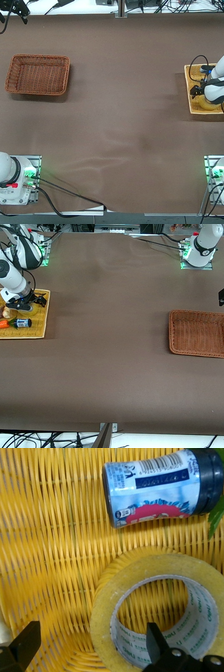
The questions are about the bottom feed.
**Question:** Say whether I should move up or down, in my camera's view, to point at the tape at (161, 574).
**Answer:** up

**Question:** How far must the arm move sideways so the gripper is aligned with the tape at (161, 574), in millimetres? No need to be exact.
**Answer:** right 48 millimeters

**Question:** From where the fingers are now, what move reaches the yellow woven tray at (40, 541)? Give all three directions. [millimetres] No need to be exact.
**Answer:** left 50 millimeters; up 77 millimeters; forward 10 millimeters

